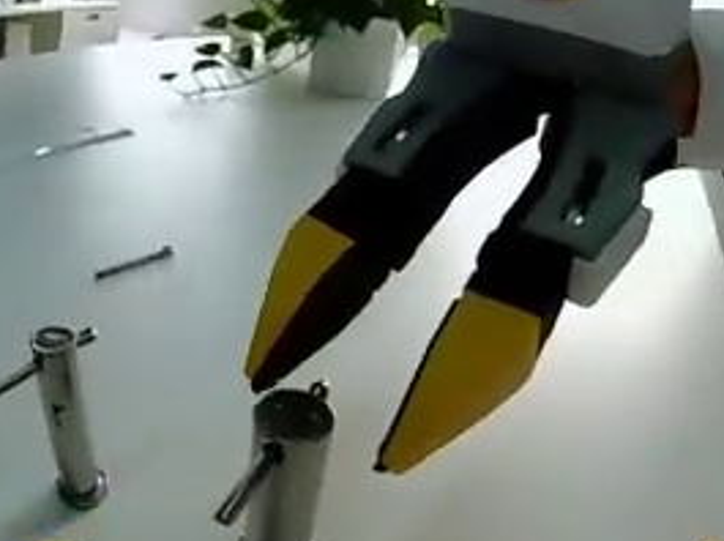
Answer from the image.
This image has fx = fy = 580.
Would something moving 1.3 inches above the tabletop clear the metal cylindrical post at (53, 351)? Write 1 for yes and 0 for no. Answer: 0
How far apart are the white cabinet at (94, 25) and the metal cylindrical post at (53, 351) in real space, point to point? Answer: Just about 130.6 inches.
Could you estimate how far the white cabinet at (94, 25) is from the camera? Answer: 105.0 inches or so.
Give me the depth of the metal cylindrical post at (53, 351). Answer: It's roughly 5.5 inches from the lens.
